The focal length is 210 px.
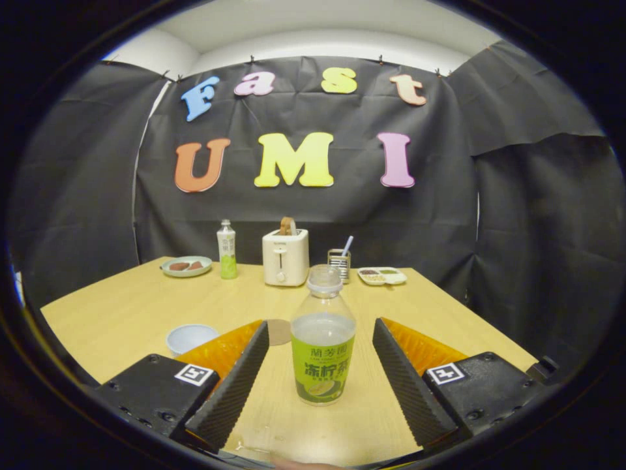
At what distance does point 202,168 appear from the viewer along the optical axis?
0.852 meters

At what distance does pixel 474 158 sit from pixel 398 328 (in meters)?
1.122

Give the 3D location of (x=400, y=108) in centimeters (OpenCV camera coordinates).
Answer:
(43.2, -75.0, 81.0)

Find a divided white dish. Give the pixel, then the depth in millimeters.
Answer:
(383, 276), 636 millimeters

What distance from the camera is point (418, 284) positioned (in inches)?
23.34

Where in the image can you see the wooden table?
[127,306]

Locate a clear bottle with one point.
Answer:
[322,339]

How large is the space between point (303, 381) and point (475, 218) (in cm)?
105.2

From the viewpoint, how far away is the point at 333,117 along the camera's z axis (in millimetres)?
836

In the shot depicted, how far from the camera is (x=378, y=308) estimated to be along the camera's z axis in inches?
17.49

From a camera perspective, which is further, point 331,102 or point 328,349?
point 331,102

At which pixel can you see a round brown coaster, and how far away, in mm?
[279, 330], 351 mm

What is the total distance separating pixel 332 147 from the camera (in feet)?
2.758

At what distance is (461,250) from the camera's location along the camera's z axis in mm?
815

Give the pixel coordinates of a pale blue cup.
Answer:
[190,337]

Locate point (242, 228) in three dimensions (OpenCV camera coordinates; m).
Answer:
(-0.297, -0.031, 0.857)

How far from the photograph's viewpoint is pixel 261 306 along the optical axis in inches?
17.73

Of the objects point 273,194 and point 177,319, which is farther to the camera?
point 273,194

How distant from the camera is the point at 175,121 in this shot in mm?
835

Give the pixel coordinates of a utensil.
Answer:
(339,263)

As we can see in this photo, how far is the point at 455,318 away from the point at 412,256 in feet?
1.715

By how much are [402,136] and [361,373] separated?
3.342 ft

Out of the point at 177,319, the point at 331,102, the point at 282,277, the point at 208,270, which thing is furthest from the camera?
the point at 331,102
